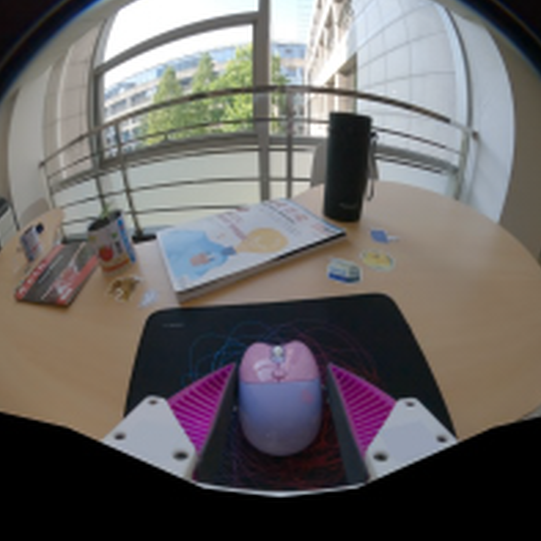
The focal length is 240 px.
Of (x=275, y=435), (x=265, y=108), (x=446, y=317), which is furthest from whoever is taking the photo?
(x=265, y=108)

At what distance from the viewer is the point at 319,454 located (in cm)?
14.0

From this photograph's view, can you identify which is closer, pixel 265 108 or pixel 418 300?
pixel 418 300

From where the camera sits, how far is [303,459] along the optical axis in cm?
13.7

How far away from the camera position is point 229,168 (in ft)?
5.075

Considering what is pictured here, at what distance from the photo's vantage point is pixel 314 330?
24.1 cm

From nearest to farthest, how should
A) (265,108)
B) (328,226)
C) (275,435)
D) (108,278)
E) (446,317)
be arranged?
(275,435)
(446,317)
(108,278)
(328,226)
(265,108)

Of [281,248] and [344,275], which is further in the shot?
[281,248]

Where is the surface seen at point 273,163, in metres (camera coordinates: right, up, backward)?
(0.013, 0.723, -1.511)

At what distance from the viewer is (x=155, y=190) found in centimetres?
166.2

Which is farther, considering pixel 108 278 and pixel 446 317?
pixel 108 278

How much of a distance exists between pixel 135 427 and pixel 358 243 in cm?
39.0

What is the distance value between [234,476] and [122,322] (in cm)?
22.0

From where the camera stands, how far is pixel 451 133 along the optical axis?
113.6 cm

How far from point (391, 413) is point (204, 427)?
0.084 m

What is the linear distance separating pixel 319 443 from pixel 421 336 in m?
0.165

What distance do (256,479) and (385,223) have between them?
1.562 ft

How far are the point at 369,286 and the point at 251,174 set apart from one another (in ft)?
4.793

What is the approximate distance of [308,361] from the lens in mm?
169

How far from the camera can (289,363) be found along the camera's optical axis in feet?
0.537

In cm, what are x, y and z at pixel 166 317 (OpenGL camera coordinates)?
(-12.3, -5.3, -25.9)

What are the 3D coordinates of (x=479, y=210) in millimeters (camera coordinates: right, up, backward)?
(1473, 453, -1164)

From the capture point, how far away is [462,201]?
1.352m
